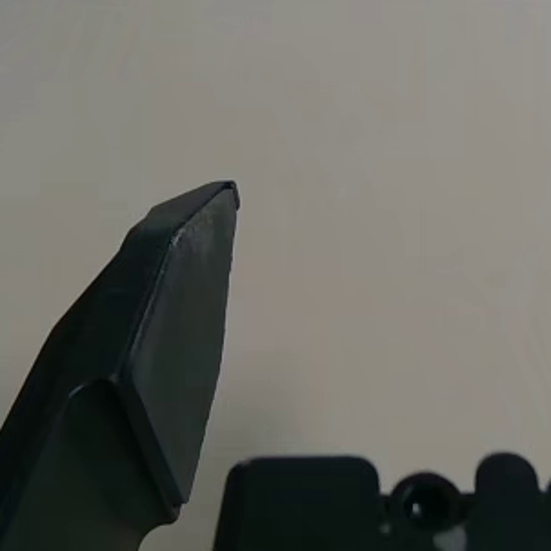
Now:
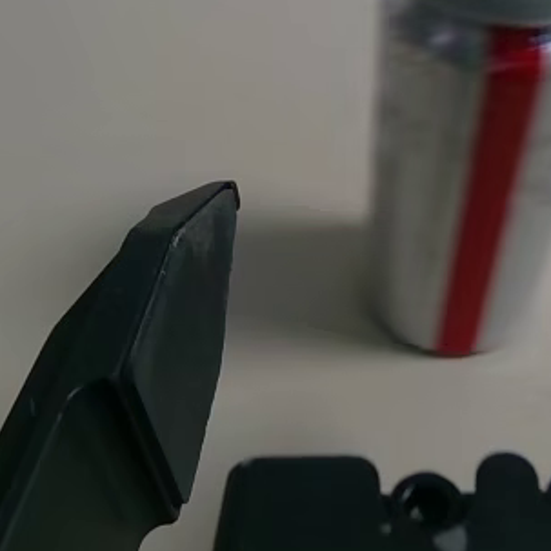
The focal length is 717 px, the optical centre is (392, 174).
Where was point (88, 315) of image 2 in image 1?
on the gripper
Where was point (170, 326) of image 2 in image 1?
on the gripper
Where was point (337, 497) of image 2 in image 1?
on the gripper
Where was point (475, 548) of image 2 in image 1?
on the gripper
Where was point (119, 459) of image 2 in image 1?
on the gripper
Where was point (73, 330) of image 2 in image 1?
on the gripper
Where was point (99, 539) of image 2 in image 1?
on the gripper
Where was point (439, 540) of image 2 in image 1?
on the gripper
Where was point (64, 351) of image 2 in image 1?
on the gripper
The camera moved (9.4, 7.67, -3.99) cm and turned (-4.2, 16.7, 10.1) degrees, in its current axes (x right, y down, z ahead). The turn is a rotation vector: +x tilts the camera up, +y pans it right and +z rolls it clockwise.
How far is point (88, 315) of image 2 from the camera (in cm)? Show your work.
In image 1: it moves with the camera, so can't triangulate
Depth: about 8.5 cm
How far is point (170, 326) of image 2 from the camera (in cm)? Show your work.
In image 1: it moves with the camera, so can't triangulate
Depth: about 9.2 cm
